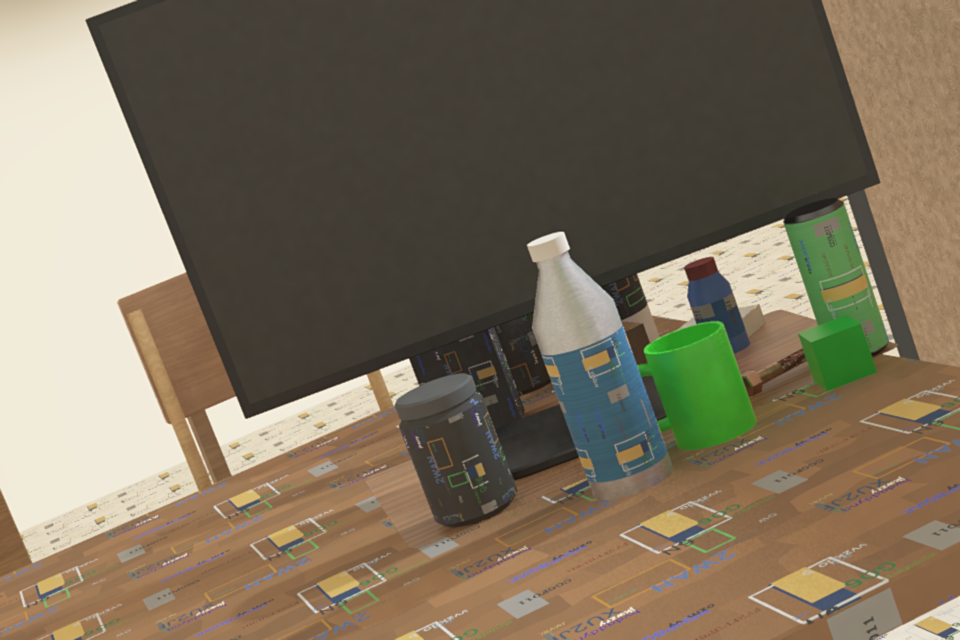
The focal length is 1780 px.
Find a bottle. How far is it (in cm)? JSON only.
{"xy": [715, 300], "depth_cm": 167.0}
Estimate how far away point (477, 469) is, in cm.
144.2
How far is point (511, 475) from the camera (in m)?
1.475
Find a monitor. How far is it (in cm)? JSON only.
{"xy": [458, 157], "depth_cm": 156.0}
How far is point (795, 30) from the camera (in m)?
1.560
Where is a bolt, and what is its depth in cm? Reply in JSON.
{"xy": [771, 372], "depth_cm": 152.8}
